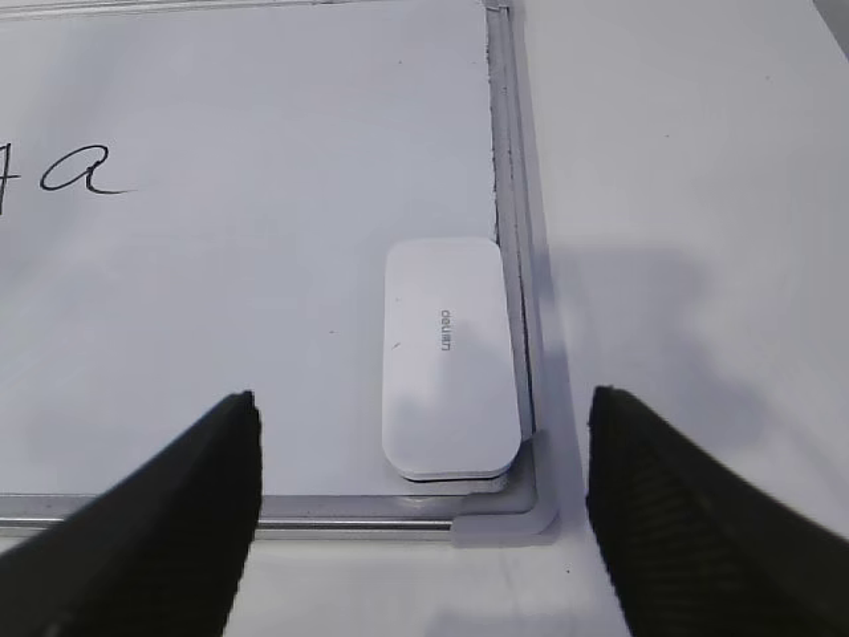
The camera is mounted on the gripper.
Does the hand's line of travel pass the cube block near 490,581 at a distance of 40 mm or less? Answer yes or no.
Not in the image

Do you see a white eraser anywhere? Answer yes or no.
Yes

